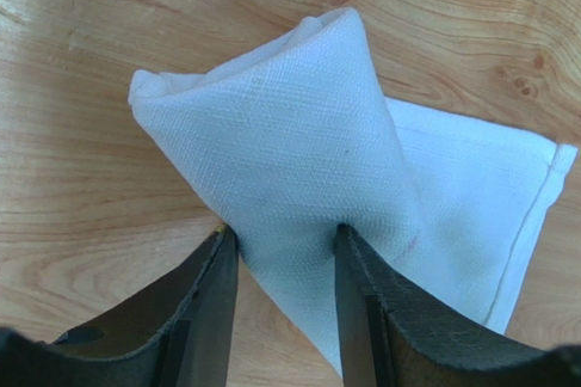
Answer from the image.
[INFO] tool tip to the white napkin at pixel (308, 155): 2.7 centimetres
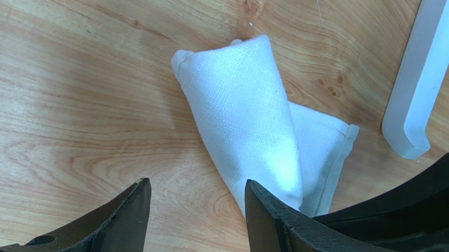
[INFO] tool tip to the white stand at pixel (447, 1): 23.2 centimetres
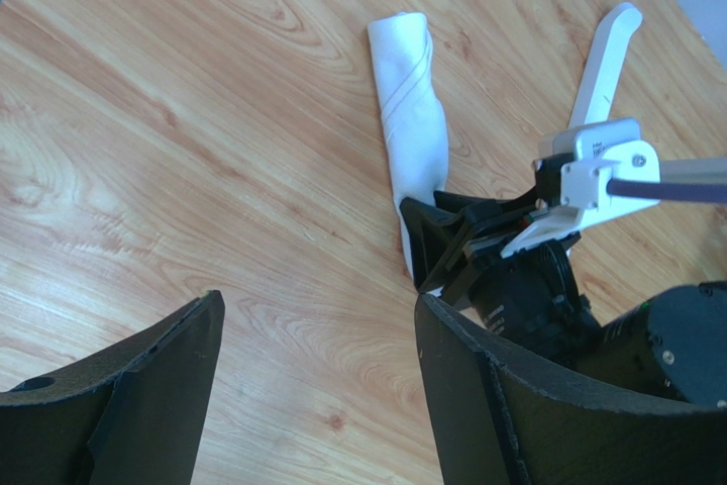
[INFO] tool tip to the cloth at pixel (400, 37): 25.5 centimetres
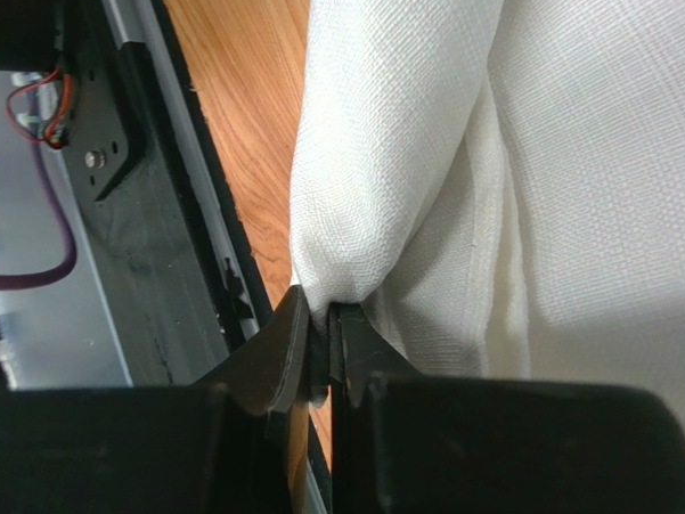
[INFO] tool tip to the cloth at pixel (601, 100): 8.9 centimetres
